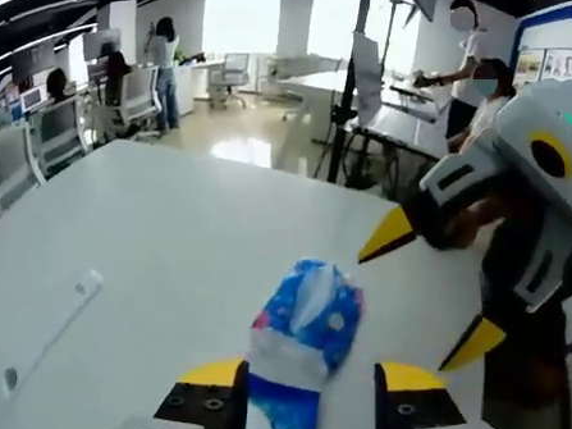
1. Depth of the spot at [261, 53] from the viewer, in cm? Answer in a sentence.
From the lens, the spot at [261, 53] is about 394.8 centimeters away.
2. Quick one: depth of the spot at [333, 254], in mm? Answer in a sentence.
From the lens, the spot at [333, 254] is about 427 millimeters away.
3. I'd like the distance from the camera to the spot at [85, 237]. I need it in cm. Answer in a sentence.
The spot at [85, 237] sits 43.6 centimeters from the camera.
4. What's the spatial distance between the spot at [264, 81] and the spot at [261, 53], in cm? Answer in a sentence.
Measured point to point, the spot at [264, 81] and the spot at [261, 53] are 51.2 centimeters apart.
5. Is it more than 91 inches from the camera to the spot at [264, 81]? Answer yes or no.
Yes
